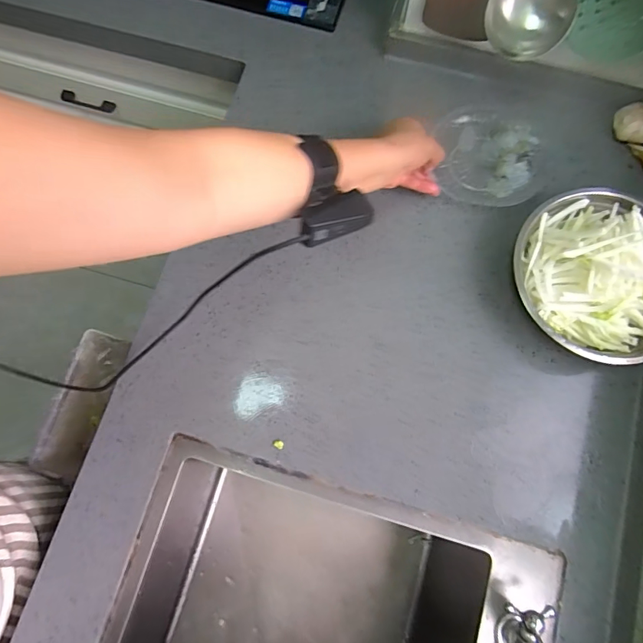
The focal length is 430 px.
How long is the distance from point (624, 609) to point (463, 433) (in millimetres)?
224

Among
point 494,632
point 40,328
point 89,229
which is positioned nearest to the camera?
point 89,229

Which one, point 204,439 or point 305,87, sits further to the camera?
point 305,87

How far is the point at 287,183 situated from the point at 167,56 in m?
0.429

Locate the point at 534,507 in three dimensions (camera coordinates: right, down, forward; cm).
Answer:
(23.0, 20.1, 46.3)

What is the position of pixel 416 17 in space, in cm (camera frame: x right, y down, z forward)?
(12.2, -38.8, 54.8)

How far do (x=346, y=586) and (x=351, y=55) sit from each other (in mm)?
743

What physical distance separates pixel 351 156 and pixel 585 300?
288 millimetres

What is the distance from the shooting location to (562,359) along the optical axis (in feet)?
1.647

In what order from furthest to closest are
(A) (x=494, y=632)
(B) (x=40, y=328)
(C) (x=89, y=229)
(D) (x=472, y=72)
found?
1. (B) (x=40, y=328)
2. (D) (x=472, y=72)
3. (A) (x=494, y=632)
4. (C) (x=89, y=229)

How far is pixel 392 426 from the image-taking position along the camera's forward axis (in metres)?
0.485

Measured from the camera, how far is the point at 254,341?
0.510 meters

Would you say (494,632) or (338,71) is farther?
(338,71)

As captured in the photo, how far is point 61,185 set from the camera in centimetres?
21.0

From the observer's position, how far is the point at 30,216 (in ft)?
0.656

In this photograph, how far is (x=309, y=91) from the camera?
579 millimetres

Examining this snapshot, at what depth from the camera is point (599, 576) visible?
443mm

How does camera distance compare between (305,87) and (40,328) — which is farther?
(40,328)

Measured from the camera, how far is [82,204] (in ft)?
0.727

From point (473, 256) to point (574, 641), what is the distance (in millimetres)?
421

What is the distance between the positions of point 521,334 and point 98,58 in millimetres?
732

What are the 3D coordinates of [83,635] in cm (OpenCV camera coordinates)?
(-24.1, 31.8, 43.4)

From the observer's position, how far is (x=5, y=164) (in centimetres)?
18.4
